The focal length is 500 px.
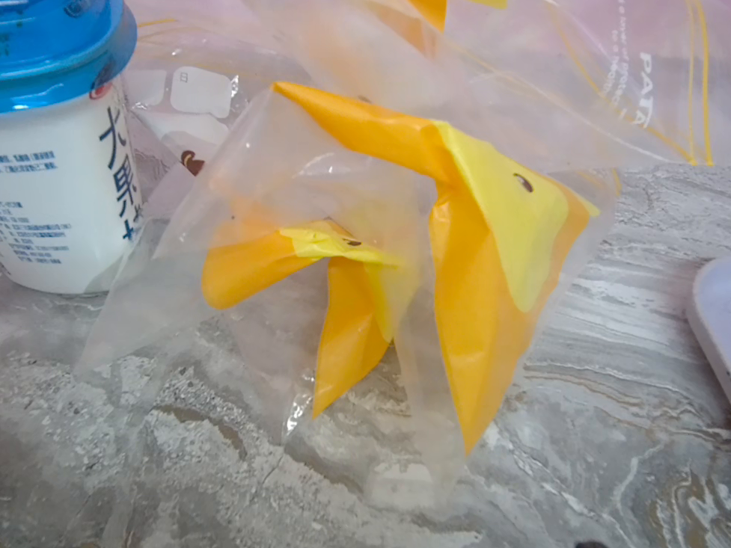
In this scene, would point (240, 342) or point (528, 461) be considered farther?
point (240, 342)

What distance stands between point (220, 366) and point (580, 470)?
132mm

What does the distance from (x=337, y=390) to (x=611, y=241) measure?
0.156 metres

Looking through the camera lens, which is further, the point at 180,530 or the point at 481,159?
the point at 180,530

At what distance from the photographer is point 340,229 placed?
0.500 ft

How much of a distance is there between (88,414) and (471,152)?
154 millimetres

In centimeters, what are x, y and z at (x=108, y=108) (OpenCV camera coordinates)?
(-8.7, -5.2, 16.3)

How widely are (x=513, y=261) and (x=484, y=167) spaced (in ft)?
0.079

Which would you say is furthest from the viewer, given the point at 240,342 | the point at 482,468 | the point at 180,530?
the point at 240,342

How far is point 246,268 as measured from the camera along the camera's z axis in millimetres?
148

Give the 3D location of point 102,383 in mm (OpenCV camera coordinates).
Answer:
(-99, 39, 182)

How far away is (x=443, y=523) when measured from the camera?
159mm

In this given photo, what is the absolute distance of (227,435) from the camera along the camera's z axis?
0.172 meters

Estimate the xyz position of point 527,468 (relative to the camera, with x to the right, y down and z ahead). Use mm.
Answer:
(54, 61, 173)

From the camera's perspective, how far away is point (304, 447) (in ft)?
0.563

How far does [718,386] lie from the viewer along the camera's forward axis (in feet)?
0.655

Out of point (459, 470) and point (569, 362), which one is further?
point (569, 362)

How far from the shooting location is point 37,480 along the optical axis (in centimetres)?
15.7

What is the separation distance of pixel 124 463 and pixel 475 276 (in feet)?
0.421

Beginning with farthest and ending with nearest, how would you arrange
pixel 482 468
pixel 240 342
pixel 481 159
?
pixel 240 342
pixel 482 468
pixel 481 159

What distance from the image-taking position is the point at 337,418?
0.180m

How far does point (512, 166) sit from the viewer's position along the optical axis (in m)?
0.153

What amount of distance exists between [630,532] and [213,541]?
0.129 m
